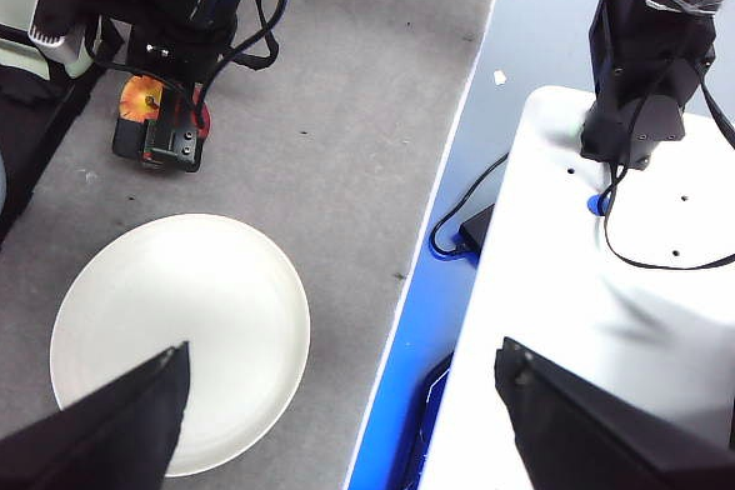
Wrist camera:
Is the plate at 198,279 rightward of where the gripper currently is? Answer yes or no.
No.

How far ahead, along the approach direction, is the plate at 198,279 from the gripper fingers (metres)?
0.315 m.

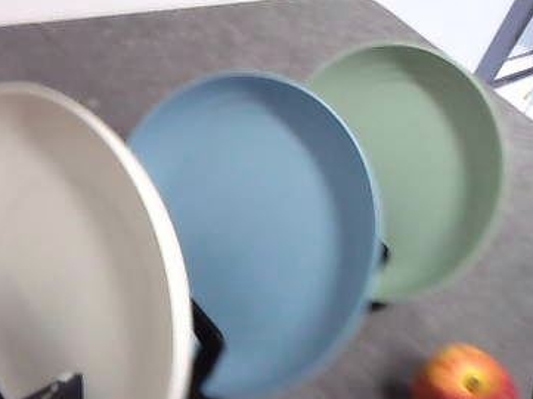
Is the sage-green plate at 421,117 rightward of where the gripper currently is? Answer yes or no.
Yes.

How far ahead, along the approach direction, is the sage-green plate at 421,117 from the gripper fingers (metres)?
0.428 m.

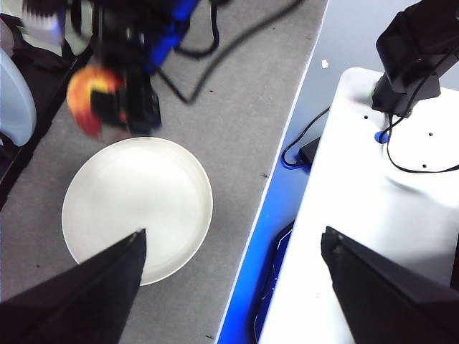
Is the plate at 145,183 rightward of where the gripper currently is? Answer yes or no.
No.

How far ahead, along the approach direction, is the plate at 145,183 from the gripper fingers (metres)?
0.312 m.

